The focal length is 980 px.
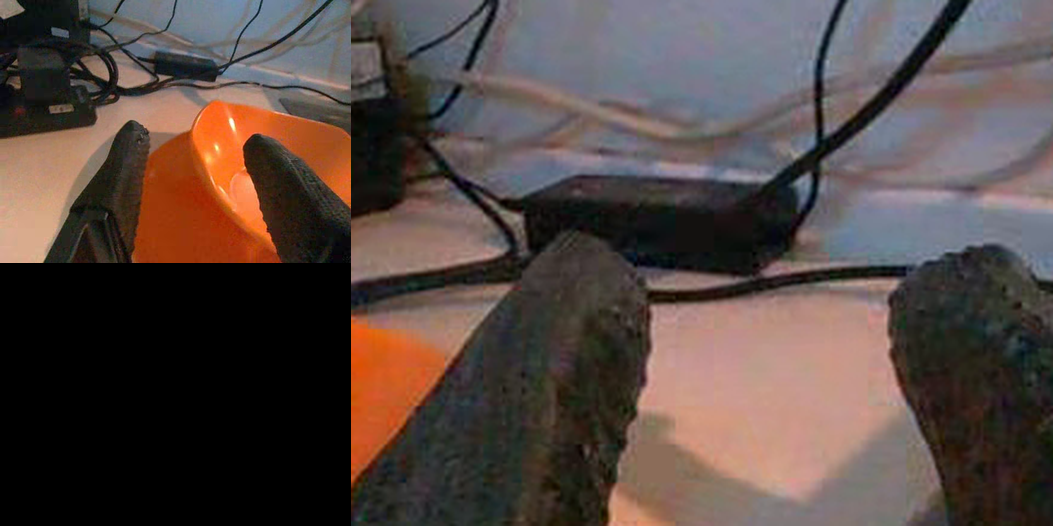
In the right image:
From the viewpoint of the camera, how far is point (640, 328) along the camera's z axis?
102 mm

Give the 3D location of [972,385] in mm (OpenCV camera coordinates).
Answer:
(24, 11, 87)

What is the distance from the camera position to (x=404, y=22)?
1.941 ft

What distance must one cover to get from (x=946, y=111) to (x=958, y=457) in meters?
0.339

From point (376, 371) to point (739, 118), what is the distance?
26.8 cm

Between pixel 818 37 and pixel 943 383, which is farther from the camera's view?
pixel 818 37

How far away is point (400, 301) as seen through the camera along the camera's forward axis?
43.1cm

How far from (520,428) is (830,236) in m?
0.385

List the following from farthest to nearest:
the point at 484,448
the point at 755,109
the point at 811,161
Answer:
1. the point at 755,109
2. the point at 811,161
3. the point at 484,448

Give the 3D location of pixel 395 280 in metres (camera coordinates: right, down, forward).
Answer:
(-0.136, 0.007, 0.426)

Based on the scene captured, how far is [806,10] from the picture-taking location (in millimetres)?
426

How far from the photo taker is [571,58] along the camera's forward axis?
52.1 cm

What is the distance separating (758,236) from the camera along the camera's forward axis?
1.408 feet

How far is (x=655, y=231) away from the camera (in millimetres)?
446

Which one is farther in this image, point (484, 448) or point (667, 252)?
point (667, 252)

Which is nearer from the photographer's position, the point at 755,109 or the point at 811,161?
the point at 811,161

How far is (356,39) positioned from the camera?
54.4 centimetres

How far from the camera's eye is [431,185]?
58.2 cm

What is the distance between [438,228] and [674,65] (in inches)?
6.35

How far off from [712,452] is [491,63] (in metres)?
0.337

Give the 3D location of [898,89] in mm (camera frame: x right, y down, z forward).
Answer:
(71, -63, 344)

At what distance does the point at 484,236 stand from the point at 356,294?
0.102 metres

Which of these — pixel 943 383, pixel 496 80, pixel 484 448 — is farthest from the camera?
pixel 496 80
